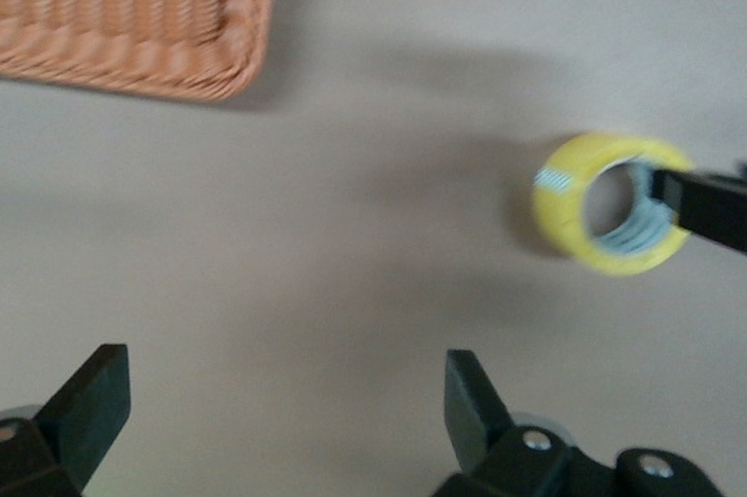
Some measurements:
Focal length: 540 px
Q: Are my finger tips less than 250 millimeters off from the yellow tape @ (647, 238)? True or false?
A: False.
